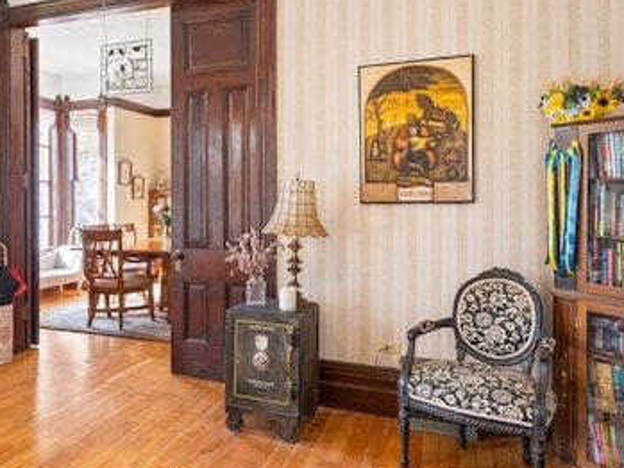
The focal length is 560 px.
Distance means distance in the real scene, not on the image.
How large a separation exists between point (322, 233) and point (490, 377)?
1145mm

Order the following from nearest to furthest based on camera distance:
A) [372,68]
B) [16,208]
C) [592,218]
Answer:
[592,218] → [372,68] → [16,208]

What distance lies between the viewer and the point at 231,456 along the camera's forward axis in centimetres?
300

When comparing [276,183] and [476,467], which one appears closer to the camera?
[476,467]

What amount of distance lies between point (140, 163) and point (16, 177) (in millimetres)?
4406

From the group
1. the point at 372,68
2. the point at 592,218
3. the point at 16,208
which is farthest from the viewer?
the point at 16,208

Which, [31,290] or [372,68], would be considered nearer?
[372,68]

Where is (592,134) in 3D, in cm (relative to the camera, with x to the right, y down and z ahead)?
(135, -49, 301)

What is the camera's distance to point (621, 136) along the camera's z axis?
9.65ft

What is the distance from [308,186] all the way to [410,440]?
5.16 ft

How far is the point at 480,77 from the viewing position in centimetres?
354

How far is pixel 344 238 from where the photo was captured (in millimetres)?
3790

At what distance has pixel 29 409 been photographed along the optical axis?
3440mm

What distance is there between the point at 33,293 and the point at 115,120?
13.3 feet

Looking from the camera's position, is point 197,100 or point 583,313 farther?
point 197,100

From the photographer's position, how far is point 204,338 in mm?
4226

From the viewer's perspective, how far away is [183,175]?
166 inches

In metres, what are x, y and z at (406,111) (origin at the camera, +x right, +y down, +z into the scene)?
(0.57, -0.77, 3.63)

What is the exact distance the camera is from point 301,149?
12.6ft

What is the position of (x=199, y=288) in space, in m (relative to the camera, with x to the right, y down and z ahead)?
(-0.87, 0.42, 4.22)

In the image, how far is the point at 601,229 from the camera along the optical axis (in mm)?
3030

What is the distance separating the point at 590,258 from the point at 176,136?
2803 mm

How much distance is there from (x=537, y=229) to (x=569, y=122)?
0.67m
